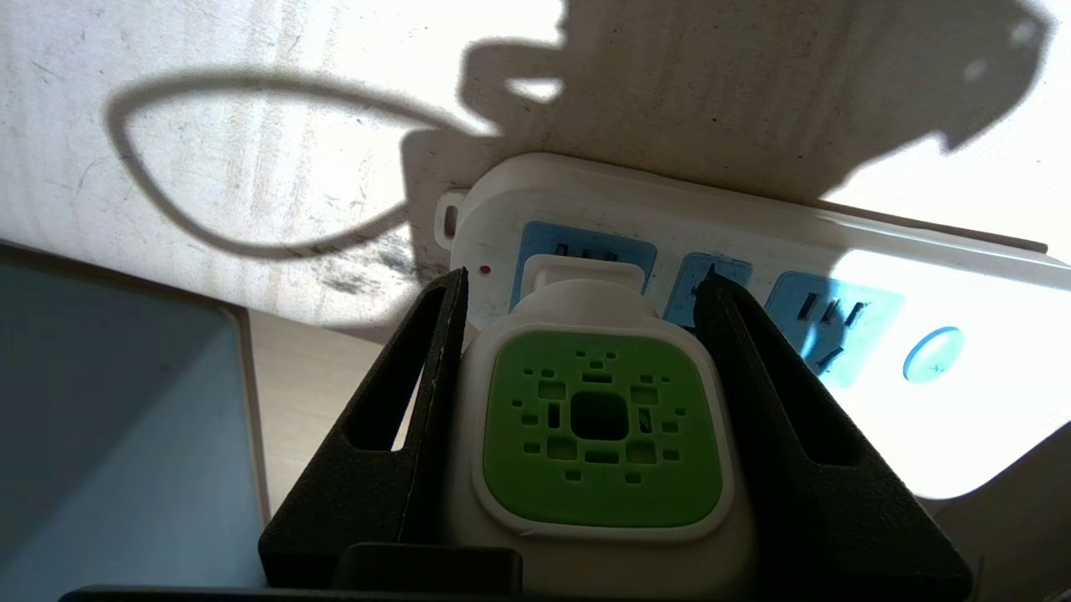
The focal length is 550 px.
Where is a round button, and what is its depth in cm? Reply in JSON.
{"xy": [933, 366], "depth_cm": 15.9}
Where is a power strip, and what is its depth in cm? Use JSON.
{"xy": [837, 242], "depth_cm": 14.5}
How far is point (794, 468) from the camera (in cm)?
7.4
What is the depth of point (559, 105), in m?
0.152
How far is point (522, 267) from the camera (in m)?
0.155
